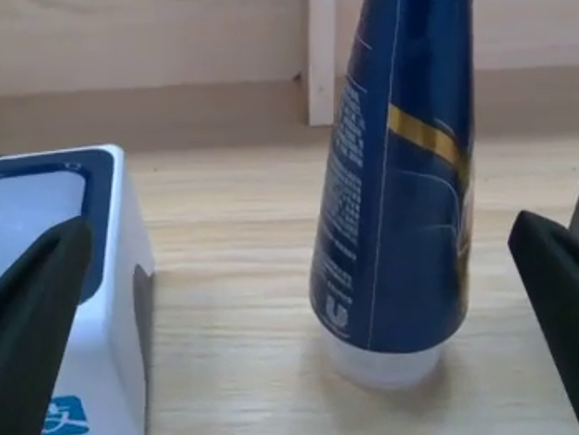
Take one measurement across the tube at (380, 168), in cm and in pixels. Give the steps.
True size: about 4.0 cm
Edge pixels: (328, 165), (472, 174)
Size in pixels = sqrt((472 - 328)^2 + (174 - 165)^2) = 144 px
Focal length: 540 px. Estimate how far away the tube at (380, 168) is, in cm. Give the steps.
Depth = focal length * true size / size in pixels = 540 * 4.0 / 144 = 15.0 cm
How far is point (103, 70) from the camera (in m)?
0.489
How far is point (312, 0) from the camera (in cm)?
34.6
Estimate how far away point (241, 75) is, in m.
0.483
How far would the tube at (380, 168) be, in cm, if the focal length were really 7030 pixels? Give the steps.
Depth = focal length * true size / size in pixels = 7030 * 4.0 / 144 = 195.3 cm
